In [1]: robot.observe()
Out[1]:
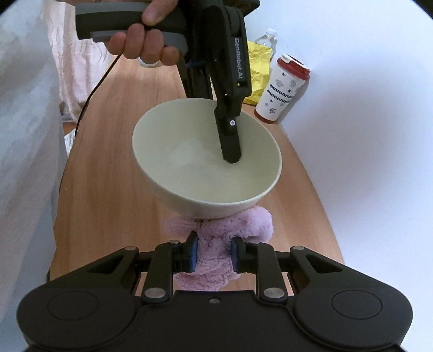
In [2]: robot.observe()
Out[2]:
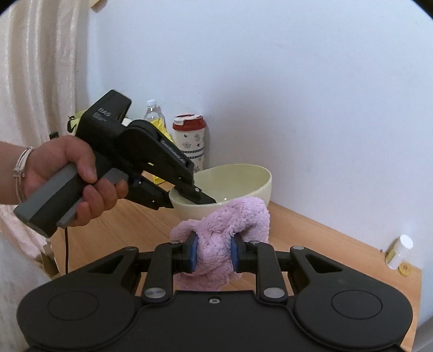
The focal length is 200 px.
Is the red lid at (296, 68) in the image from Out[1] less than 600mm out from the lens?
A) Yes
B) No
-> A) Yes
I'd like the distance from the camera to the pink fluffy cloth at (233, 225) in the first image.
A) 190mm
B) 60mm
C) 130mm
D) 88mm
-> C) 130mm
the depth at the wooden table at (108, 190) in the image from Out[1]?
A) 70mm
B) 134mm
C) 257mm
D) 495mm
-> C) 257mm
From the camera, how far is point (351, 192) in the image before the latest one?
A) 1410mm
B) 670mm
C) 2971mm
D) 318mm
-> D) 318mm
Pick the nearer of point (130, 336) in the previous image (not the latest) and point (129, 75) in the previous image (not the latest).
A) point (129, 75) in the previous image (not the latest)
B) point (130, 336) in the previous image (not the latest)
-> B) point (130, 336) in the previous image (not the latest)
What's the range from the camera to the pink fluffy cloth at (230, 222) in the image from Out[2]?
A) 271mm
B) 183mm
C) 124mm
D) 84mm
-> C) 124mm
